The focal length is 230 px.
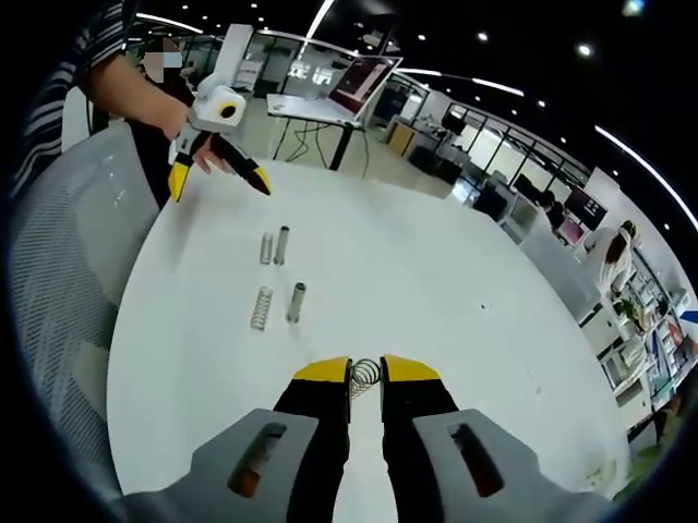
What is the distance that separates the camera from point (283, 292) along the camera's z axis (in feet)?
0.907

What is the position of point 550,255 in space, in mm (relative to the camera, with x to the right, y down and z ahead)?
(864, -16, 777)

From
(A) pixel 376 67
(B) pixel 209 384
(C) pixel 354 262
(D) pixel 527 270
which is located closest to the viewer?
(B) pixel 209 384

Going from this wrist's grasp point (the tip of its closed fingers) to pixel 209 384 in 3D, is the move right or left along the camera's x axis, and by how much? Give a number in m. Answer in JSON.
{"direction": "left", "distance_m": 0.142}

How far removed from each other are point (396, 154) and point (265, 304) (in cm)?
503.2

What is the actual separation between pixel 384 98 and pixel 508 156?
10.560 feet

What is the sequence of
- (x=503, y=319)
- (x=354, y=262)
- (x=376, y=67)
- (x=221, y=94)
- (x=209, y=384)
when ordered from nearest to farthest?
(x=209, y=384) < (x=221, y=94) < (x=354, y=262) < (x=503, y=319) < (x=376, y=67)

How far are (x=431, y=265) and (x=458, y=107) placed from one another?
248.87 inches

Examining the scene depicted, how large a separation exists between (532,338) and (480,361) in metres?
0.240

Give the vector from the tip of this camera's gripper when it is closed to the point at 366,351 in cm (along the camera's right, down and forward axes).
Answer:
(0.6, 4.7, 13.2)

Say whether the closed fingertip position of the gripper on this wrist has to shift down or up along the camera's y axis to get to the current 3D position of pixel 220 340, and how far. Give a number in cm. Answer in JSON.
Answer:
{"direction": "down", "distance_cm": 2.2}

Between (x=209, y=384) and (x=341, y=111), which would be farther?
(x=341, y=111)

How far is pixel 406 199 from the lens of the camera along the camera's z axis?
0.689 m

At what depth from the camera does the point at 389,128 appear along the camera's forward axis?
4534mm

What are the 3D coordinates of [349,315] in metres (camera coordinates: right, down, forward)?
(-0.011, 0.072, 0.289)

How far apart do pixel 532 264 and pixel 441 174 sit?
14.091ft

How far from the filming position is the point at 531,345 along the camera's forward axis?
380 millimetres

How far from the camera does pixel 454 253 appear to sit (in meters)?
0.543

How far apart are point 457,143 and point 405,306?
5783 millimetres

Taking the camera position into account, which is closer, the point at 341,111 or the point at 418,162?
the point at 341,111

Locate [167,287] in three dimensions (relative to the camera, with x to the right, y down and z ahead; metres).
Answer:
(-0.229, 0.034, 0.206)

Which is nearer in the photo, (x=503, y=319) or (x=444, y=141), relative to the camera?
(x=503, y=319)

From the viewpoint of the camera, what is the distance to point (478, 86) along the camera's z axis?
3.736 meters

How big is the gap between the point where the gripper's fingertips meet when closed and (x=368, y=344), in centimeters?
14.6

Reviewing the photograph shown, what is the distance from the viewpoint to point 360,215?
0.502m

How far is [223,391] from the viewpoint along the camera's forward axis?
0.160m

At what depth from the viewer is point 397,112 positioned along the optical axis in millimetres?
4690
